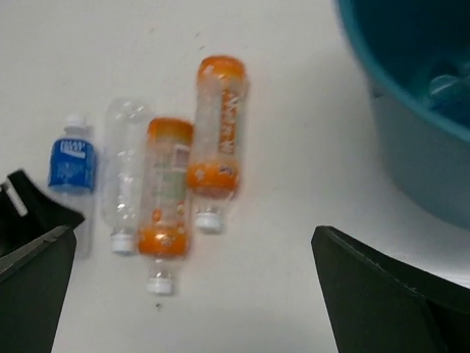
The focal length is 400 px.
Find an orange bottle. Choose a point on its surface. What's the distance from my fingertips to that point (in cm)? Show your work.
Where the fingertips would meet: at (192, 235), depth ≈ 14.9 cm
Orange bottle: at (164, 233), depth ≈ 46.6 cm
Ahead = object depth - fingertip depth = 46.6 - 14.9 = 31.7 cm
Right of the fingertips ≈ -3.6 cm
Down from the fingertips ≈ 4.7 cm
Straight-line distance = √(ahead² + right² + down²) = √(31.7² + (-3.6)² + 4.7²) = 32.2 cm
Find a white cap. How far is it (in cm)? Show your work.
Pixel: (207, 220)
Edges: (195, 222), (222, 222)
Span in the image = 222 - 195 = 27 px
Real span ≈ 3.2 cm
Distance from the camera = focal length · real span / span in the image = 400 · 3.2 / 27 = 47.4 cm
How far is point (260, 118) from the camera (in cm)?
52.7
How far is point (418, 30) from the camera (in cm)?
37.4
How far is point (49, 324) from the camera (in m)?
0.124
